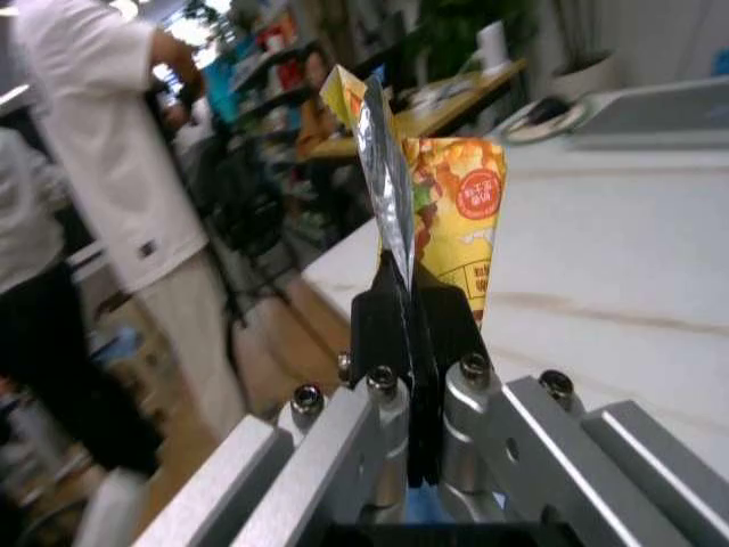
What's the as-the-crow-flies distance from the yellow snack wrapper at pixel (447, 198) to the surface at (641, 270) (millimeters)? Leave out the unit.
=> 417
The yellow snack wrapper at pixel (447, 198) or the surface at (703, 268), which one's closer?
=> yellow snack wrapper at pixel (447, 198)
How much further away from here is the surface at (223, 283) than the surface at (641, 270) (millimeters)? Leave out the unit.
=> 970
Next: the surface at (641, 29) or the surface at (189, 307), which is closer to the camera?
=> surface at (189, 307)
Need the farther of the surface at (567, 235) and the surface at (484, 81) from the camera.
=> surface at (484, 81)
